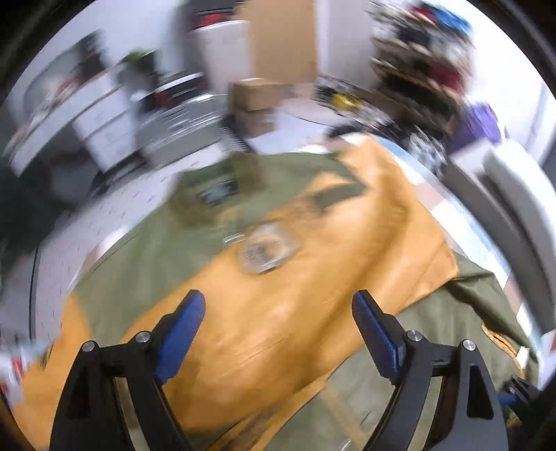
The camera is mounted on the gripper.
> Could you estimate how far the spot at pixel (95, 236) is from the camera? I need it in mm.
805 millimeters
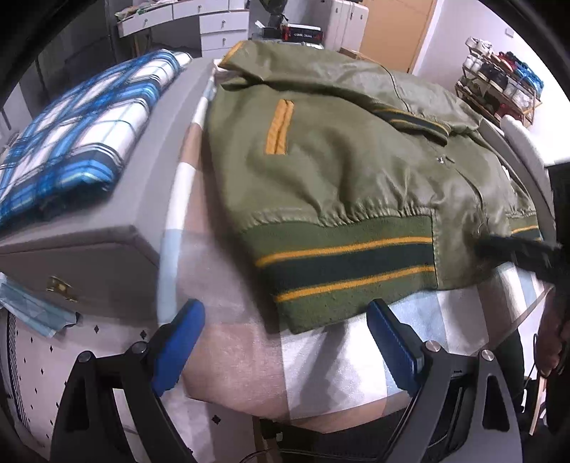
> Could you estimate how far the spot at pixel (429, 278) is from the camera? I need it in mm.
137 millimeters
